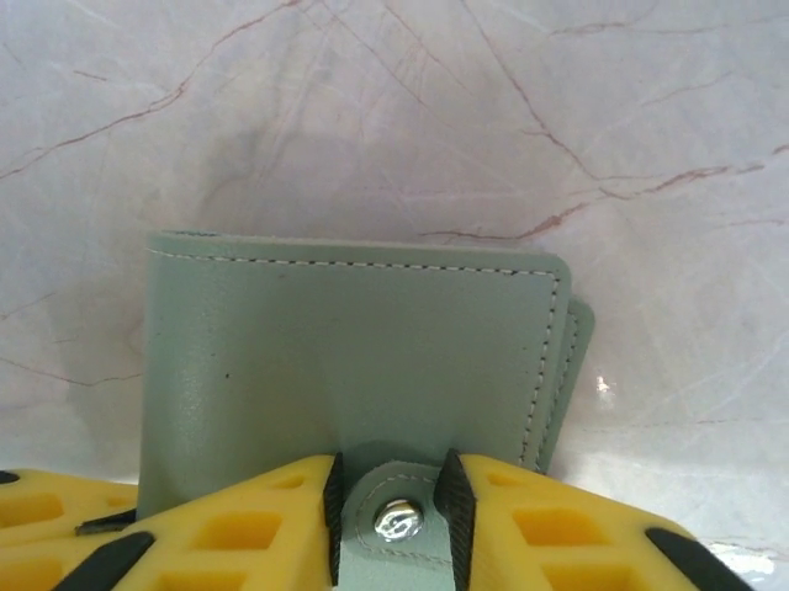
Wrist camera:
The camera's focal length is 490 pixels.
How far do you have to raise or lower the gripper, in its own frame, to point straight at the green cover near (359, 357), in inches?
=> up: 1.0
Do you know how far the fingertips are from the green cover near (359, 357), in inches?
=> 1.0
